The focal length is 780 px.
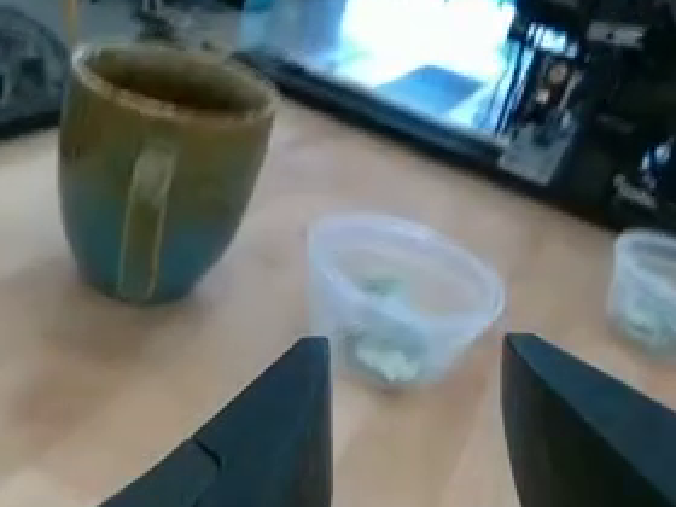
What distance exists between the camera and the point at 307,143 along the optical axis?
68.7 centimetres

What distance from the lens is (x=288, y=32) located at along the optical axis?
389.4cm

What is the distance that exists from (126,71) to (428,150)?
15.99 inches

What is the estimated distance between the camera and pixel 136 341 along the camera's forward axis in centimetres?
37.0

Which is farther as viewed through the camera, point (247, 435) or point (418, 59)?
point (418, 59)

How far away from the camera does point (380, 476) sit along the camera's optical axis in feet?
1.105

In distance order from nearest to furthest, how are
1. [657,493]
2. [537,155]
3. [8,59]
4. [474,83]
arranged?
[657,493] < [537,155] < [8,59] < [474,83]

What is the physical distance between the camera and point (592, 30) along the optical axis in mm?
537

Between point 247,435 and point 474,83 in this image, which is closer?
point 247,435

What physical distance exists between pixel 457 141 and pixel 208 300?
1.413 ft

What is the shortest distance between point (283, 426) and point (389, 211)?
0.529 meters

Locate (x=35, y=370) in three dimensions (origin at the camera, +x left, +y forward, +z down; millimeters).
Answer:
(129, 334, 50)

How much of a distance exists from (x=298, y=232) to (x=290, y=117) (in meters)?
0.244

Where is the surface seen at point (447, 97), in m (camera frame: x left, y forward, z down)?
(-0.502, 3.557, -0.714)

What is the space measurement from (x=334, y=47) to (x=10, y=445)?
12.273ft

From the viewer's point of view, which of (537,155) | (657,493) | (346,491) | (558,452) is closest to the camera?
(657,493)

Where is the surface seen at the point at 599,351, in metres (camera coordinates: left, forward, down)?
(-0.166, 0.496, 0.062)

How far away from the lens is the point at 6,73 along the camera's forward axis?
5.486ft

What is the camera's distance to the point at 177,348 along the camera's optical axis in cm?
37.5

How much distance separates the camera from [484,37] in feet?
14.178

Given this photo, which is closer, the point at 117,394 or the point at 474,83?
the point at 117,394

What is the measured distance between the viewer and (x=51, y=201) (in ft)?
1.516

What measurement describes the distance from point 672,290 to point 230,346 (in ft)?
0.926
